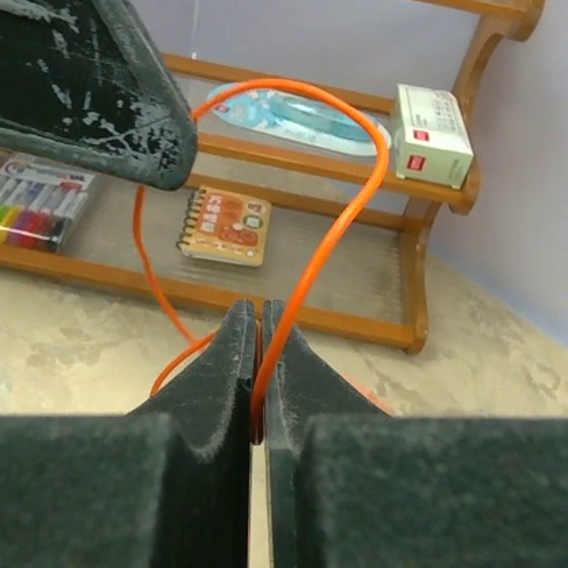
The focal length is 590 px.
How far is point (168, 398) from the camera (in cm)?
8.4
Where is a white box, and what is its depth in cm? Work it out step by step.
Position in the image: (432, 132)
Opposite edges: (394, 131), (470, 143)
Size in the image = √((470 − 394)² + (143 − 131)²) = 77 px
True size ≈ 6.1 cm
Distance from the camera = focal length × true size ÷ size in the image = 590 × 6.1 ÷ 77 = 46.7 cm
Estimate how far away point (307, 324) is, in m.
0.534
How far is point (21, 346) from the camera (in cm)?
49.4
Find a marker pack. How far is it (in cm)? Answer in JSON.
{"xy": [19, 207], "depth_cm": 56.9}
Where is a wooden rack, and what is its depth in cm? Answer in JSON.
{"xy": [327, 316], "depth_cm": 53.9}
